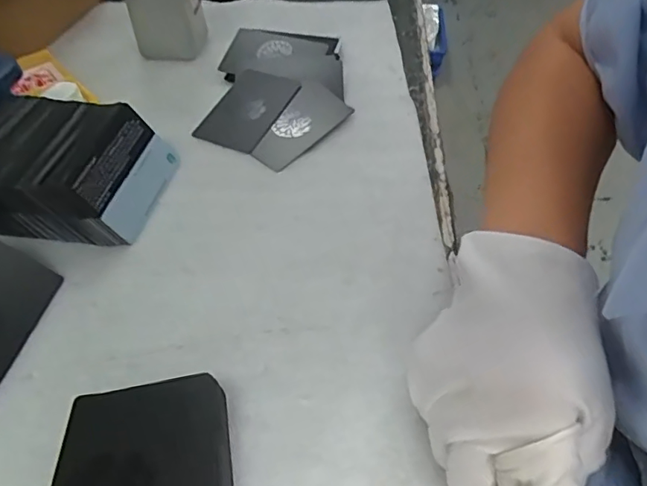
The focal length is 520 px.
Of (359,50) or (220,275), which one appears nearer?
(220,275)

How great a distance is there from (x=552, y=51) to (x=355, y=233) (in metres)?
0.164

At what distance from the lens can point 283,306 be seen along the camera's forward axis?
0.297 meters

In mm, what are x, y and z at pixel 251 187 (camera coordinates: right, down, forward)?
(-50, -38, 365)

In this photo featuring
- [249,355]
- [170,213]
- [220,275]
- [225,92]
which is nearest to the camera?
[249,355]

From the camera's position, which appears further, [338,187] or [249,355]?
[338,187]

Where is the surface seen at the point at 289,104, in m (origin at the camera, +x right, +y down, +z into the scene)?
(-0.026, -0.110, 0.418)

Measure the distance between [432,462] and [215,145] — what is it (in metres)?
0.271

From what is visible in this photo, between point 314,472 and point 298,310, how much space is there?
89mm

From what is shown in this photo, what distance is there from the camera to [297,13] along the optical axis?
57.1 centimetres

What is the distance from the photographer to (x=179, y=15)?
0.460 m

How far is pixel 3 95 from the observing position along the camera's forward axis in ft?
1.146

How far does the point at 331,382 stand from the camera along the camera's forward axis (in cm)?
26.7

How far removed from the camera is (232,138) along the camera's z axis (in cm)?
40.2

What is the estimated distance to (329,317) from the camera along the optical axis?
29.4 centimetres

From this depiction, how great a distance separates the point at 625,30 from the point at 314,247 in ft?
0.680

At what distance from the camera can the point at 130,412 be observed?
23.9cm

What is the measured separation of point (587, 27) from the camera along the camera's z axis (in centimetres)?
28.5

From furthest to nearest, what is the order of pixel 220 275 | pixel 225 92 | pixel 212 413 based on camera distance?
pixel 225 92 → pixel 220 275 → pixel 212 413

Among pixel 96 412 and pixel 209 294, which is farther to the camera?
pixel 209 294

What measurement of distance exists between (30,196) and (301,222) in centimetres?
15.8

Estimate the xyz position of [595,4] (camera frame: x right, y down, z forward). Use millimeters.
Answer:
(147, -128, 273)

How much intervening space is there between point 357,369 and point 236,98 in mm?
257
